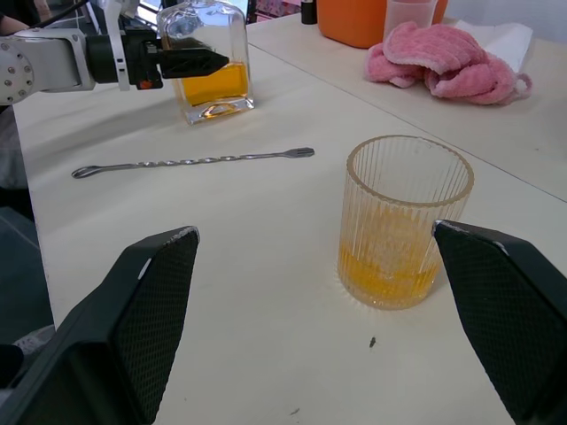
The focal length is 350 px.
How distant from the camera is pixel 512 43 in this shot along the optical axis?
1.835ft

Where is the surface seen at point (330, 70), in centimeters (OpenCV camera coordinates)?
(6.8, -21.3, 53.8)

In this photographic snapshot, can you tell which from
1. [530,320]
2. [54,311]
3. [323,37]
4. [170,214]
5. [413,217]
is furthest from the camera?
[323,37]

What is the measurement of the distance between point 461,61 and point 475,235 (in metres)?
0.427

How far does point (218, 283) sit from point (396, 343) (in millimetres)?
126

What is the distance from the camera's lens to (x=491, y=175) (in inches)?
13.08

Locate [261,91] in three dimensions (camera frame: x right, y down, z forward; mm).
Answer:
(-35, -164, 491)

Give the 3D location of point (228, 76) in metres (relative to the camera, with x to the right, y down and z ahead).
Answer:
(-0.069, -0.155, 0.411)

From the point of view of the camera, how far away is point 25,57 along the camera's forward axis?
0.321m

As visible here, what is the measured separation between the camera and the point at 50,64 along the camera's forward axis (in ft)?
1.116

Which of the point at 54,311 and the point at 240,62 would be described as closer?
the point at 54,311

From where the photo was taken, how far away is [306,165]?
0.355 meters

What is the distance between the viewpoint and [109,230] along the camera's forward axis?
0.963 ft

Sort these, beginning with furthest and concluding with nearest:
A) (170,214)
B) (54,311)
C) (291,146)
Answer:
(291,146) > (170,214) > (54,311)

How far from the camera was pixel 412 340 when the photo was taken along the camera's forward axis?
0.710 feet

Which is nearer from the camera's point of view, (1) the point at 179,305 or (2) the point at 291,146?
(1) the point at 179,305

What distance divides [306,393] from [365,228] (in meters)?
0.099

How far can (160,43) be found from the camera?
368 mm

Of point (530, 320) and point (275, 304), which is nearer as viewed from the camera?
point (530, 320)

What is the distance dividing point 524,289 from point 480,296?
1.5 centimetres

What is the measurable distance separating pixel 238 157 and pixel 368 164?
0.184 meters

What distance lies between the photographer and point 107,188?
33.6cm

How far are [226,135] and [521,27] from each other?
21.95 inches
